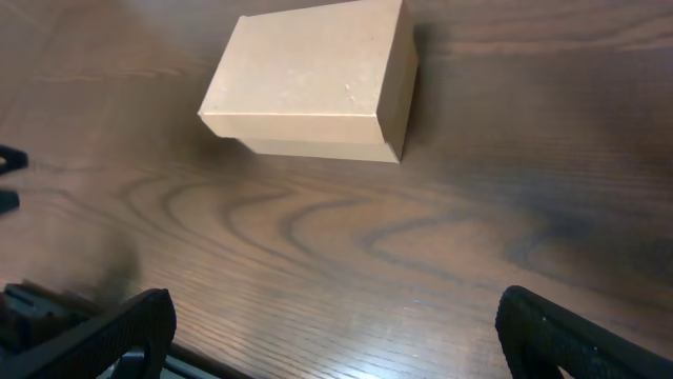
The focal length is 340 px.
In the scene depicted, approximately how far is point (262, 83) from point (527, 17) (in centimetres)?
29.8

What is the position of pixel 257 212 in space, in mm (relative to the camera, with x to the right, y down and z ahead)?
(-93, 29, 416)

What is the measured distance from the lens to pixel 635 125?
297mm

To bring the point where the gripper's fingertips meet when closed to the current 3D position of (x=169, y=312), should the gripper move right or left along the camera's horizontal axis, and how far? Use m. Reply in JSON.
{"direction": "left", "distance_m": 0.045}

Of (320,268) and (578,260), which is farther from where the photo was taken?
(320,268)

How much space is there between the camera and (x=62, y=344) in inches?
2.44

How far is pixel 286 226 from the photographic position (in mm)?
393

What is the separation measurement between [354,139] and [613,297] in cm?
24.3

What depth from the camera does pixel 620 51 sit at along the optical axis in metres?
0.324

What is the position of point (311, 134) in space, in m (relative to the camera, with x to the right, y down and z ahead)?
(-0.021, -0.052, 0.329)

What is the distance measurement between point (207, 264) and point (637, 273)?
0.420 meters

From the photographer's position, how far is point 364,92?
29.0 centimetres

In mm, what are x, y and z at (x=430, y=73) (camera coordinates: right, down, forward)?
(112, -133, 393)

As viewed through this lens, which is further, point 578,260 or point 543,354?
point 578,260

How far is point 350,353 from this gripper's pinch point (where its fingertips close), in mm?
256

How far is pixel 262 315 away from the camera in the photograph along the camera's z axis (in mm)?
367

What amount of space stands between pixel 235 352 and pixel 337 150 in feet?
0.799

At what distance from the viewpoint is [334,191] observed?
0.386 metres

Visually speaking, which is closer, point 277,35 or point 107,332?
point 107,332

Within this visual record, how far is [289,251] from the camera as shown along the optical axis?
38.1cm

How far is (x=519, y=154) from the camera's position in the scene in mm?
325

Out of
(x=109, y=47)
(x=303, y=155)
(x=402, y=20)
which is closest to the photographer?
(x=402, y=20)

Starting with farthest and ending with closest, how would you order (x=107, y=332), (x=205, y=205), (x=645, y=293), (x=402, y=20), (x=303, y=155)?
(x=205, y=205) > (x=303, y=155) > (x=402, y=20) > (x=645, y=293) > (x=107, y=332)

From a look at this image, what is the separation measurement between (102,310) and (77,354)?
494 millimetres

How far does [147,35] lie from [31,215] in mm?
390

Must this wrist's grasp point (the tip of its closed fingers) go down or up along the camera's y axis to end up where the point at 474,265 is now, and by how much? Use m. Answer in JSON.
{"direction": "down", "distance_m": 0.035}

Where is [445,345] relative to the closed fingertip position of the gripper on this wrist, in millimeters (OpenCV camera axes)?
(97, 102, 199)
